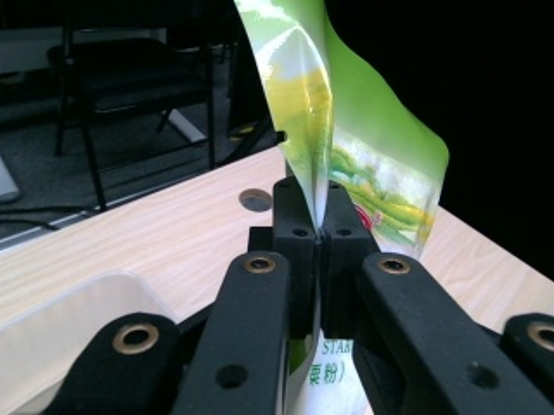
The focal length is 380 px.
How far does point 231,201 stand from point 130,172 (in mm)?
1155

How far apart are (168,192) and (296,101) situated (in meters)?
0.453

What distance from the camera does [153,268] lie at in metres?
0.422

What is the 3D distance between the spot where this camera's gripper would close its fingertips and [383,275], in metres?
0.041

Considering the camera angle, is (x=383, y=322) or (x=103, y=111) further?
(x=103, y=111)

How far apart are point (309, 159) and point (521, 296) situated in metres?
0.527

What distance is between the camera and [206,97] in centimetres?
129.4

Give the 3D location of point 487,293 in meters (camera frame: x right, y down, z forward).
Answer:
(0.275, 0.112, 0.486)

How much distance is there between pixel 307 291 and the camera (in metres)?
0.087

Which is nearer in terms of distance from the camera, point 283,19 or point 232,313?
point 232,313

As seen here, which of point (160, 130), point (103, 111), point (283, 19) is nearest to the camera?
point (283, 19)

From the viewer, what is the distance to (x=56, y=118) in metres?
1.739

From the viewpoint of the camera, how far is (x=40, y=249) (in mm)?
415

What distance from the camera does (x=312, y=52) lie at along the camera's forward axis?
9.2cm

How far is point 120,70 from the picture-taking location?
1202 millimetres

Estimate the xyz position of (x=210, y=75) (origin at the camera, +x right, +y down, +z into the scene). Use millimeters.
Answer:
(-225, -449, 1273)

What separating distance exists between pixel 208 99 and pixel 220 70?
1.211 m

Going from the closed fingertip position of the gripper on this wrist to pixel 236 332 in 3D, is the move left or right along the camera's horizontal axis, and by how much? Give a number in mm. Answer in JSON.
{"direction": "left", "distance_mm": 17}

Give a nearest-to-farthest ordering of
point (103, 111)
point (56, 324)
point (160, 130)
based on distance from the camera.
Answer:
1. point (56, 324)
2. point (103, 111)
3. point (160, 130)

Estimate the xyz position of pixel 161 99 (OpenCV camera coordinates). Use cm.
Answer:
(-37.0, -34.8, 121.0)

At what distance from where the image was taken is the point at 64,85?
3.681 feet

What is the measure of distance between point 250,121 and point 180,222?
1411 mm

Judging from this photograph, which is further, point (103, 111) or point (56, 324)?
point (103, 111)

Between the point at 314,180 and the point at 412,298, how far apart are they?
0.130ft

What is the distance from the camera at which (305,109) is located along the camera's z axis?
0.307ft

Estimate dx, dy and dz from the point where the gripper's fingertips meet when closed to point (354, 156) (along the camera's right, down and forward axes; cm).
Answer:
(1.7, -2.1, 2.5)

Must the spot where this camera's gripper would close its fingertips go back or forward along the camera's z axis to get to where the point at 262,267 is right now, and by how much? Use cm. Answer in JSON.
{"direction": "back", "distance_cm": 3.5}
